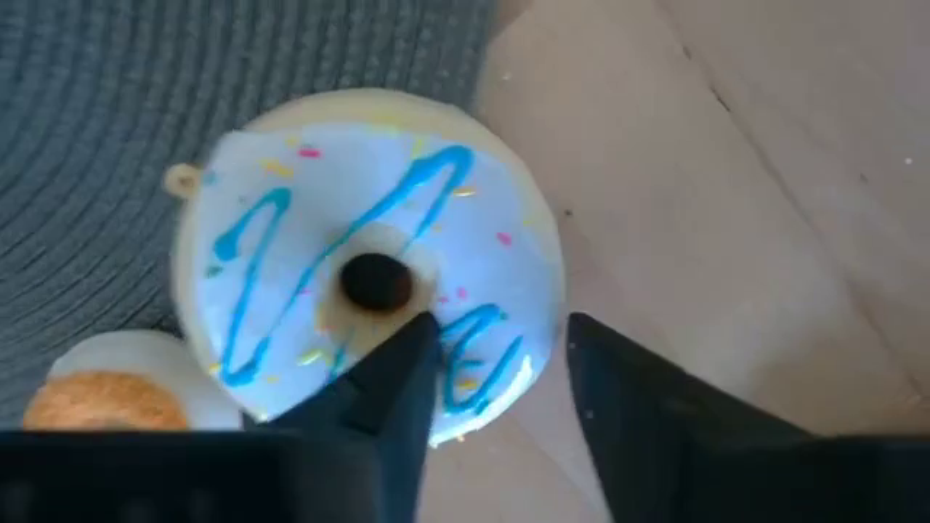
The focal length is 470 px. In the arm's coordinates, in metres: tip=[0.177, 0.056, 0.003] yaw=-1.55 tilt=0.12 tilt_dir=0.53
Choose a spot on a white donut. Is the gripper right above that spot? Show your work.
White donut: pixel (372, 285)
Going straight down, the gripper lands at: (512, 341)
Gap right in the image ~ -0.030 m
Gap up in the image ~ 0.016 m
Image right, in the arm's axes = (cos(yaw), sin(yaw)) = (cos(-1.55), sin(-1.55)) = (0.021, -1.000)
Image up, in the arm's axes = (-sin(yaw), cos(yaw)) = (1.000, 0.021)
Move = gap right * image right + gap up * image up = -0.030 * (0.021, -1.000) + 0.016 * (1.000, 0.021) = (0.015, 0.030) m
Goal = tip + move = (0.177, 0.056) + (0.015, 0.030) = (0.192, 0.086) m
Distance to move = sqrt(0.015**2 + 0.030**2) = 0.034 m
Lined up (within 0.02 m)? 0.034 >= 0.02, so no
